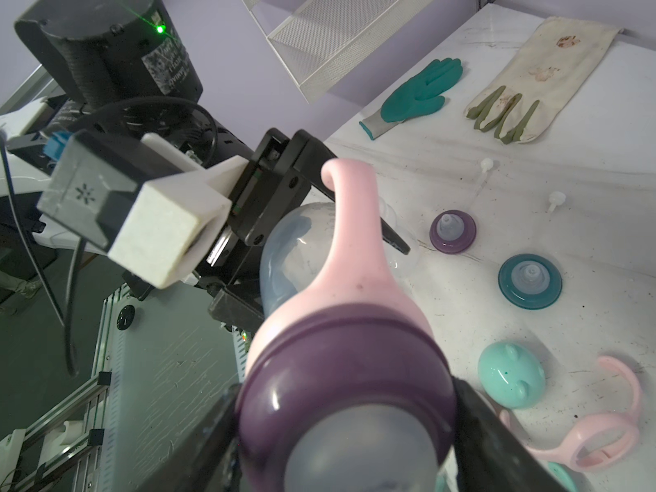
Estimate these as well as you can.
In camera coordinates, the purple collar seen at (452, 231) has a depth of 39.8 cm.
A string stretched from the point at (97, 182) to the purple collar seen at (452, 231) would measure 40.2 cm.
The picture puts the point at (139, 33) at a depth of 13.6 cm.
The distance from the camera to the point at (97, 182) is 9.0 cm.
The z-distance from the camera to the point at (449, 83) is 54.8 cm.
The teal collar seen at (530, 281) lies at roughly 31.8 cm from the camera.
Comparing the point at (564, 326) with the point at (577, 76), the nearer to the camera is the point at (564, 326).
